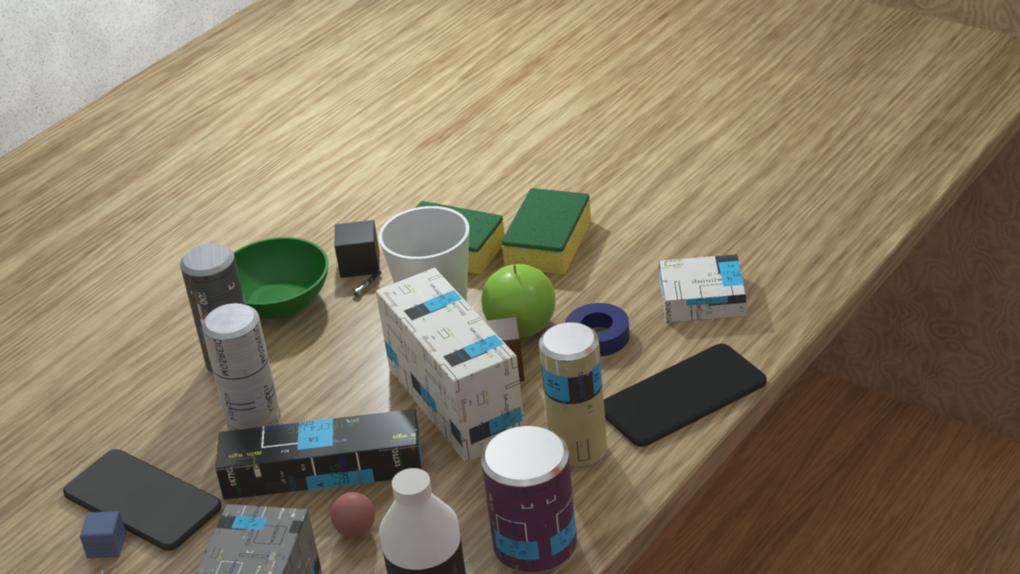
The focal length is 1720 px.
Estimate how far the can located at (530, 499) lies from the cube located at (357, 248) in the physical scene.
1.6 feet

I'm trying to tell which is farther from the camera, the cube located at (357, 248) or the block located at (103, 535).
The cube is farther.

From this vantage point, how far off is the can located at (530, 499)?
I'd estimate 4.7 feet.

